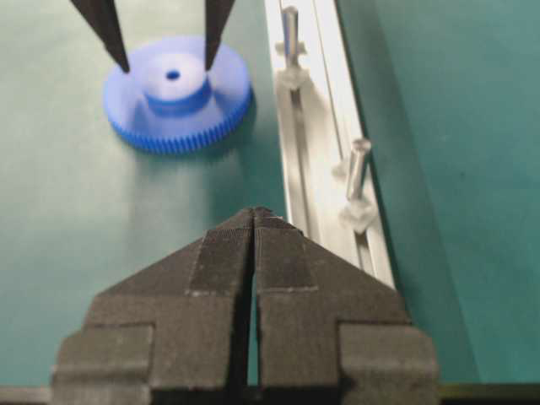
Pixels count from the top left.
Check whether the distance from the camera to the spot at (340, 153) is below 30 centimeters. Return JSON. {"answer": false}
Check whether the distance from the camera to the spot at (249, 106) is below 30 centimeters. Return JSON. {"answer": false}
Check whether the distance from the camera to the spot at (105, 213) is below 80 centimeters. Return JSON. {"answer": true}
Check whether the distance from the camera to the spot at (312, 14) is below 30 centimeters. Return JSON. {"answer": false}
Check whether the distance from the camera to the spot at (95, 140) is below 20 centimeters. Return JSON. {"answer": false}
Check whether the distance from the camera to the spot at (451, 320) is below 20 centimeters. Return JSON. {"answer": false}
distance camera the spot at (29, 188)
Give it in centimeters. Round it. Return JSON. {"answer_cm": 41}
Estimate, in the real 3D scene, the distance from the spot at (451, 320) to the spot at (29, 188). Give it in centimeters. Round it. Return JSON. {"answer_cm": 31}
